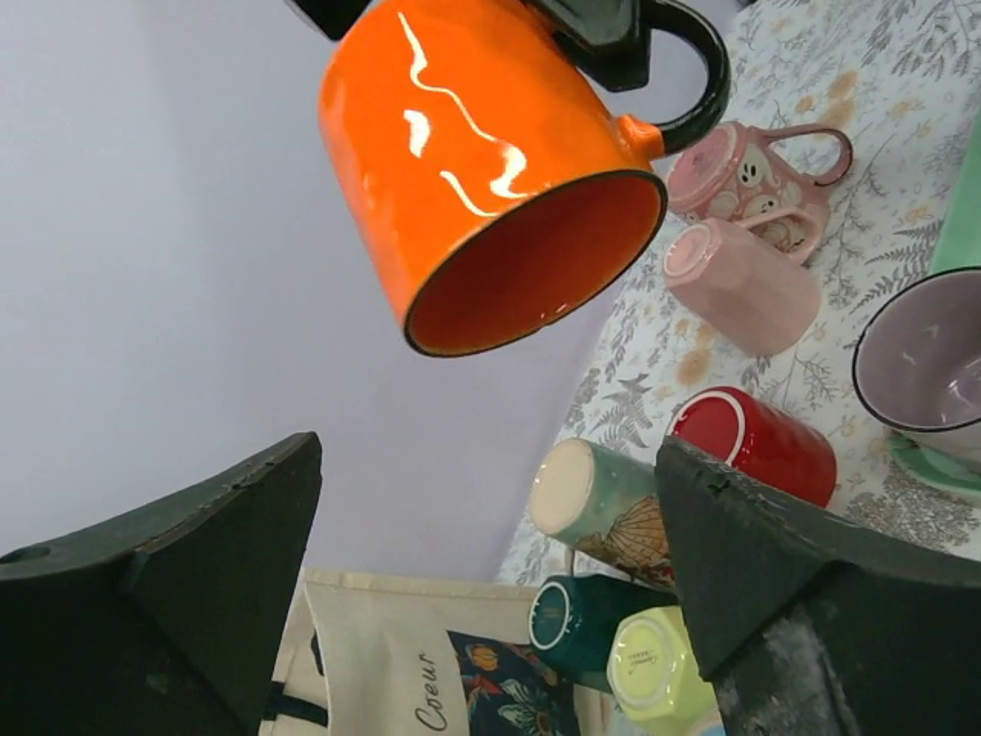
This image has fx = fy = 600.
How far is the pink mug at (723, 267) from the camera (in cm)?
48.2
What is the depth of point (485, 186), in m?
0.152
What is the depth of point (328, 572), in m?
0.451
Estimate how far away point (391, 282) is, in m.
0.172
